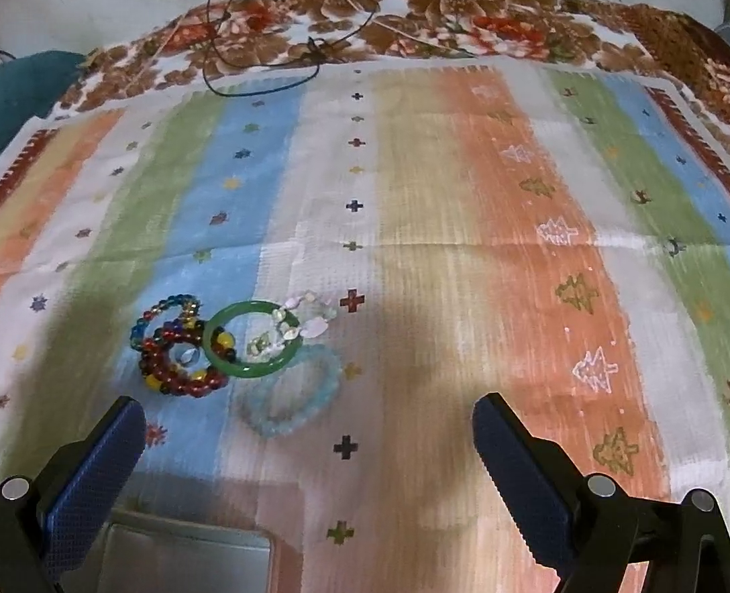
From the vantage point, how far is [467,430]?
0.833 ft

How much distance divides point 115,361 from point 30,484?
0.919ft

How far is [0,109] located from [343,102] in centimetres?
74.8

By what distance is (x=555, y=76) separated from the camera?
21.84 inches

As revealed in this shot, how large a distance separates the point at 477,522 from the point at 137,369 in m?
0.275

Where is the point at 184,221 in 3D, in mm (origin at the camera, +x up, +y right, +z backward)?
(80, -189, -402)

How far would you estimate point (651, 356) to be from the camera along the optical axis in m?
0.272

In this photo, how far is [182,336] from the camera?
0.313 m

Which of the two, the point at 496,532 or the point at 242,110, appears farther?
the point at 242,110

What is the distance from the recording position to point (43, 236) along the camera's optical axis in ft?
1.351

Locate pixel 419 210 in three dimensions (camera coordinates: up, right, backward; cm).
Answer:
(7.9, 5.1, -37.9)

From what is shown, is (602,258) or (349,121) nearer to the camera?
(602,258)

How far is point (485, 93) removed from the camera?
1.717 ft

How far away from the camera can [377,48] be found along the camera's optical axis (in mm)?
631

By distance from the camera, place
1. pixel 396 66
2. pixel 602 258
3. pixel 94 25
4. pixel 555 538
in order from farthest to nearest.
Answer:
1. pixel 94 25
2. pixel 396 66
3. pixel 602 258
4. pixel 555 538

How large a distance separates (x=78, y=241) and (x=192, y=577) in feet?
1.286

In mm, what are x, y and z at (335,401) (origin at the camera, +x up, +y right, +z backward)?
(-71, -19, -273)

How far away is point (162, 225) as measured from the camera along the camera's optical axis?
1.317 feet

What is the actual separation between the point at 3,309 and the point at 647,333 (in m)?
0.649

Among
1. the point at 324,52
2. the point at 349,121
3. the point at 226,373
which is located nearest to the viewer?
the point at 226,373

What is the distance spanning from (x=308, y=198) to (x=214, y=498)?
0.290m

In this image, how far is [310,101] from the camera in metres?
0.533

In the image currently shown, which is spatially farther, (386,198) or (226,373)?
(386,198)
